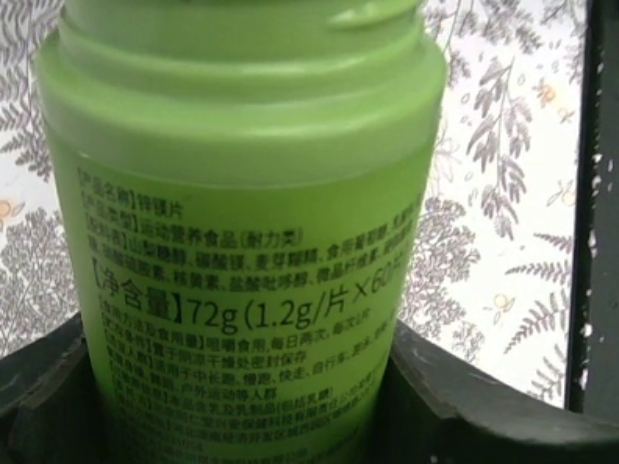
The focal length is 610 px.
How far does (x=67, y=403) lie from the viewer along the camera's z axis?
0.089 metres

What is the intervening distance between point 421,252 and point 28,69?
0.818 ft

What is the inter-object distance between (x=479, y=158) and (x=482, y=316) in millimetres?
90

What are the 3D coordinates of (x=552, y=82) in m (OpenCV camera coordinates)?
(0.144, -0.090, 0.377)

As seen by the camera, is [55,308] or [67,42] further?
[55,308]

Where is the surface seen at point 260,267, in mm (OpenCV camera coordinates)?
(-5, 4, 66)

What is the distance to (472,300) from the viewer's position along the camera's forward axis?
13.51 inches

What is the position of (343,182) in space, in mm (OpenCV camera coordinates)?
(3, -5, 63)

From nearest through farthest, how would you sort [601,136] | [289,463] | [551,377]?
[289,463] → [551,377] → [601,136]

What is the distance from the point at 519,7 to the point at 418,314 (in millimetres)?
201

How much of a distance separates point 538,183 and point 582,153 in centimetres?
3.5

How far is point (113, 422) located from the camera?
9.5cm

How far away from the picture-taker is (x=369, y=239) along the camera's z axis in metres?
0.070

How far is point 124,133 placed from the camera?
0.059 metres

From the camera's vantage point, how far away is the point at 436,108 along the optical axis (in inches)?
2.74

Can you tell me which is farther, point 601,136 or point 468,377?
point 601,136

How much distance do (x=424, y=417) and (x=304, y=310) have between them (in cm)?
2.7

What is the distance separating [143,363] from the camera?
79 mm

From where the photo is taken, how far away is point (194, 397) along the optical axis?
0.079 metres

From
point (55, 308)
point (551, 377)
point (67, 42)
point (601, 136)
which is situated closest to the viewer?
point (67, 42)

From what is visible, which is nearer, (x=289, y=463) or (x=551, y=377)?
(x=289, y=463)

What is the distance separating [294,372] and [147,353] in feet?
0.063

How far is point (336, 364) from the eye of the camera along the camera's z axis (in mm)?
81
